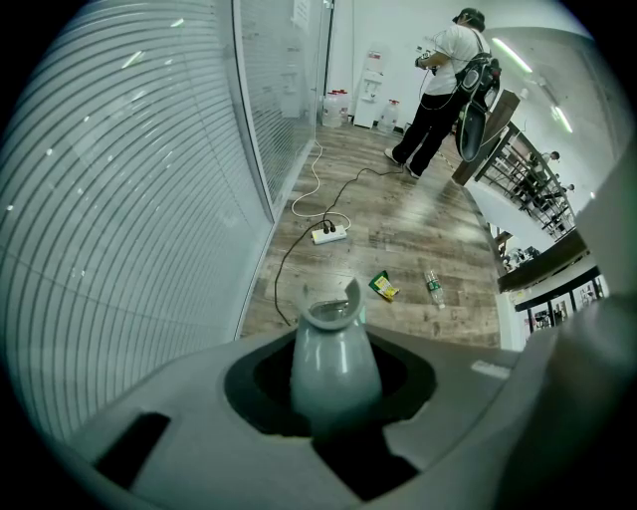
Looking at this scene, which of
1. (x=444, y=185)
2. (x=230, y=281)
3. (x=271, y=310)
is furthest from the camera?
(x=444, y=185)

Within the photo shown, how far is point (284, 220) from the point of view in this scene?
1.000m

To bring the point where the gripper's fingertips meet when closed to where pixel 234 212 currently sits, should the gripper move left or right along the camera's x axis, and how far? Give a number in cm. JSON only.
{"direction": "left", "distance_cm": 37.0}

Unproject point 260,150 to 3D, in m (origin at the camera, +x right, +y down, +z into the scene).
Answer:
(-0.299, -0.488, 0.612)

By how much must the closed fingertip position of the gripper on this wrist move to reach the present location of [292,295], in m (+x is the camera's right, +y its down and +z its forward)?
(-0.168, 0.173, 0.658)

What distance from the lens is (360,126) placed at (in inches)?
82.29

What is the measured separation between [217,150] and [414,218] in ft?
4.264

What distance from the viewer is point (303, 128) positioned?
3.710 ft

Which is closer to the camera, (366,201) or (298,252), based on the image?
(298,252)

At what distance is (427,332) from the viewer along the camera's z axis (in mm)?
693

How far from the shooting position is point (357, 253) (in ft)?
2.985

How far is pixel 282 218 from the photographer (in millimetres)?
1007

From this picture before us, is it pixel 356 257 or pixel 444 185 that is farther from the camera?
pixel 444 185

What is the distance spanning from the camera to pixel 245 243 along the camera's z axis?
0.689 metres

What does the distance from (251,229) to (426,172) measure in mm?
2009

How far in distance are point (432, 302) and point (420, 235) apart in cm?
49.8

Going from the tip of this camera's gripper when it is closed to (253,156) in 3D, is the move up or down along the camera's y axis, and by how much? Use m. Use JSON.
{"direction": "up", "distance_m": 0.456}

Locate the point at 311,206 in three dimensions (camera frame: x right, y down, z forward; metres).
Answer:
(-0.084, -0.336, 1.074)

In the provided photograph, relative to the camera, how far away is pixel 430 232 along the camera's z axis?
3.404ft

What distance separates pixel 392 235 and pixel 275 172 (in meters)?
0.879

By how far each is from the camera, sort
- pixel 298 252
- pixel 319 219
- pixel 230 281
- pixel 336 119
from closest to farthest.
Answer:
1. pixel 230 281
2. pixel 298 252
3. pixel 319 219
4. pixel 336 119

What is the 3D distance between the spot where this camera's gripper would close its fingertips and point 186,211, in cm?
46.8

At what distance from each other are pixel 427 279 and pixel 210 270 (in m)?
1.133

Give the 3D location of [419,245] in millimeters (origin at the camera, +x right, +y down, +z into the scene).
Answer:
(693, -49, 969)

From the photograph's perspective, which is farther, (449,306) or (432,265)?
(432,265)

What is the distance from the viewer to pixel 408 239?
98.6cm

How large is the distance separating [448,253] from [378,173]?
0.977 metres
